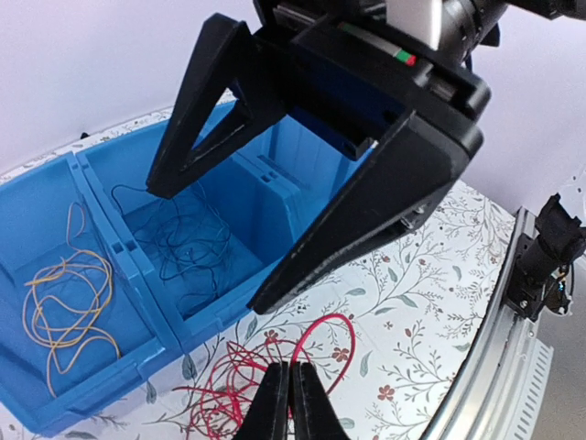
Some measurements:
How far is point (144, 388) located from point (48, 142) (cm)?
I'd say 51.6 centimeters.

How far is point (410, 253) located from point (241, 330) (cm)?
I'd say 25.4 centimeters.

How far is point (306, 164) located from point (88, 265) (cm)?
I'd say 33.1 centimeters.

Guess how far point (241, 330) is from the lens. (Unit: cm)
Roughly 30.2 centimeters.

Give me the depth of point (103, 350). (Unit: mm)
Estimated at 248 millimeters.

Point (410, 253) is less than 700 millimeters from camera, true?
yep

